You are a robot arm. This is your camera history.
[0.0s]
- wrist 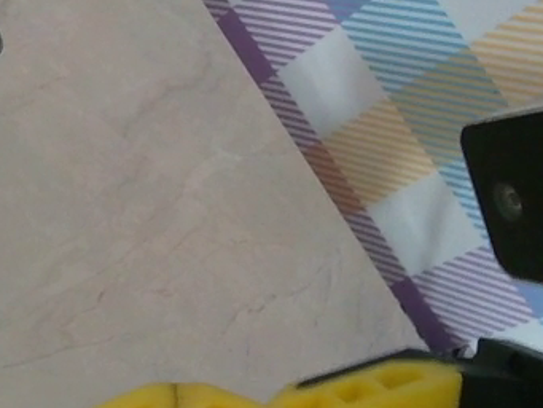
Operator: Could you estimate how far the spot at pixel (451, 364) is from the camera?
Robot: 6.5 inches
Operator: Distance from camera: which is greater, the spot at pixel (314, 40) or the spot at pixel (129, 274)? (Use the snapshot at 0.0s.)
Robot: the spot at pixel (314, 40)
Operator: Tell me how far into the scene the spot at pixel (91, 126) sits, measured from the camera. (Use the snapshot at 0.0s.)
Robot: 16.7 inches
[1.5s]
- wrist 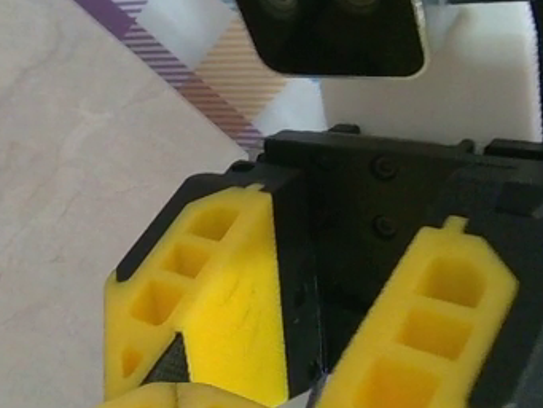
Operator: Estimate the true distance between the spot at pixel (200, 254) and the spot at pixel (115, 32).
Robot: 24.9 inches
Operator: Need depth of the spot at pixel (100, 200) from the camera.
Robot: 19.4 inches
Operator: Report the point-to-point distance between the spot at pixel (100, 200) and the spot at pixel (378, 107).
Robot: 14.7 inches
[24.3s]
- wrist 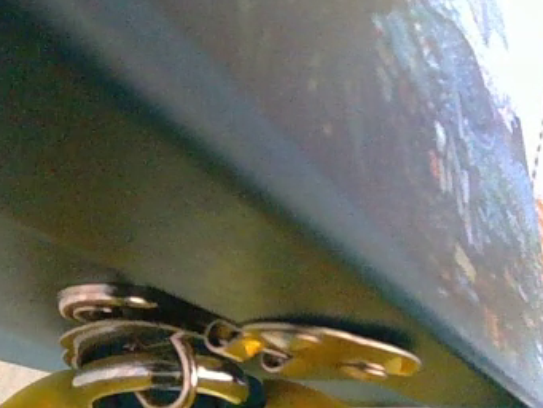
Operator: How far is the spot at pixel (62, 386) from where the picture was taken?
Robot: 3.3 inches
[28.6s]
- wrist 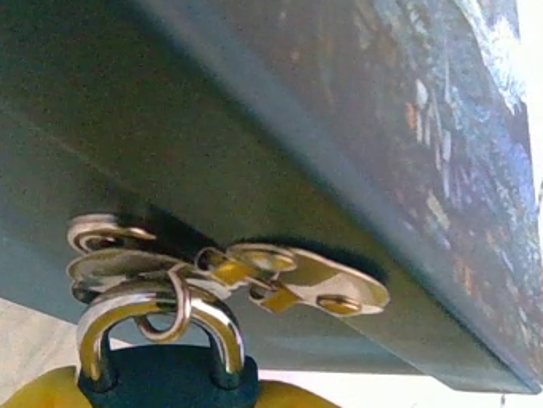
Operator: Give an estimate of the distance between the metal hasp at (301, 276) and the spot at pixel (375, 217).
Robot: 0.5 inches
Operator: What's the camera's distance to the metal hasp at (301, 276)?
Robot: 2.9 inches
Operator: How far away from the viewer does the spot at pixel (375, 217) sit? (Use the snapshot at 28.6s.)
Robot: 2.6 inches
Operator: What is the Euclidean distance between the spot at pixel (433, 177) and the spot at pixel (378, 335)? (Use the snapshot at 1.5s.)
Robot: 1.9 inches
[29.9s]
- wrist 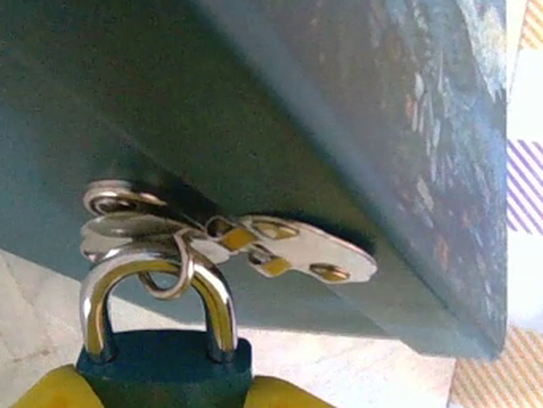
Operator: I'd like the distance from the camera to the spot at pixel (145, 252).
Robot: 2.9 inches
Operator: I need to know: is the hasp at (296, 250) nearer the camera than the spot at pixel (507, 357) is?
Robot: yes
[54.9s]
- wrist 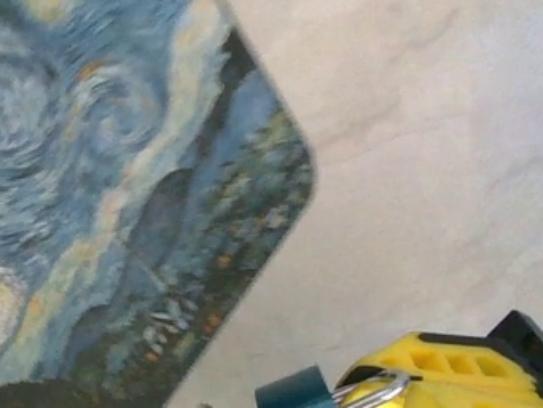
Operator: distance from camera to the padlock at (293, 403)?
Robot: 8.1 inches
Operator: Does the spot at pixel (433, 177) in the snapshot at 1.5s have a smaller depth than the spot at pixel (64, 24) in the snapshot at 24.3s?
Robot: no
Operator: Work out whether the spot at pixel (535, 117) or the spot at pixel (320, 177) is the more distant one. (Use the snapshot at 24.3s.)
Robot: the spot at pixel (535, 117)
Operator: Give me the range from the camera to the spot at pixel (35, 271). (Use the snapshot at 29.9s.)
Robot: 5.9 inches
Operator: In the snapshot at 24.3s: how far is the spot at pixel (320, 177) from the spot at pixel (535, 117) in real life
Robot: 20.7 inches
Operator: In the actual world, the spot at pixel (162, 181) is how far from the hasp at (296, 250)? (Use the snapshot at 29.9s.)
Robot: 0.7 inches
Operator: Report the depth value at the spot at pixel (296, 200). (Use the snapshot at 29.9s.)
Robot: 2.6 inches
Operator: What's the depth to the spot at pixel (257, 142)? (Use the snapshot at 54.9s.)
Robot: 7.8 inches
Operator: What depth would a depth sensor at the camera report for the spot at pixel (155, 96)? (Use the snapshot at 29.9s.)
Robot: 2.0 inches
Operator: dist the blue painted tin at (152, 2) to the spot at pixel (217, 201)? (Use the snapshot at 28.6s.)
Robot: 1.0 inches
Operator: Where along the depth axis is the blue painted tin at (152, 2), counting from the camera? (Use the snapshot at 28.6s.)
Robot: 1.5 inches
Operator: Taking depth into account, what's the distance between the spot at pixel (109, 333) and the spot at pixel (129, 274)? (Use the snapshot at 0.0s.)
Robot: 1.8 inches
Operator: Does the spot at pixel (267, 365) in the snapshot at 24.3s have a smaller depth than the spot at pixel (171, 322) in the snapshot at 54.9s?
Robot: yes
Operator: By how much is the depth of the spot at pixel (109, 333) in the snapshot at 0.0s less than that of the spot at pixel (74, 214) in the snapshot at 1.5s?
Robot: 4.1 inches
